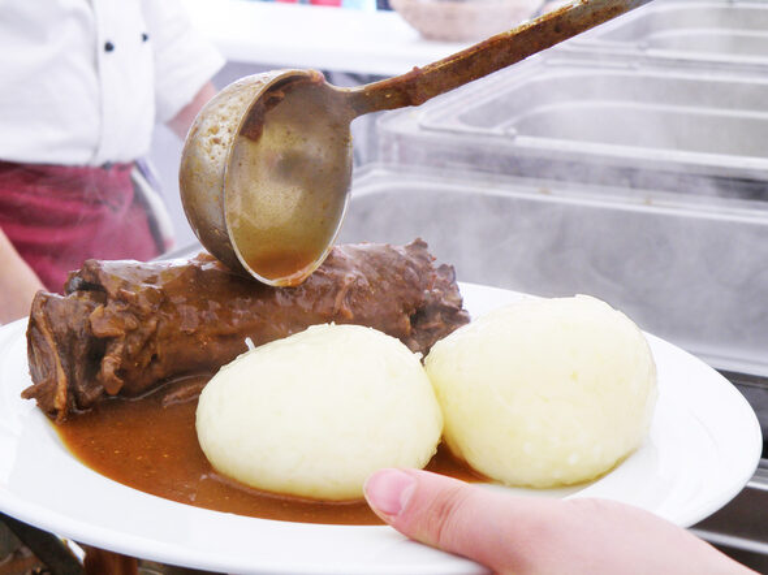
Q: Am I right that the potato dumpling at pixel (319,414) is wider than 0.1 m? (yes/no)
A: No.
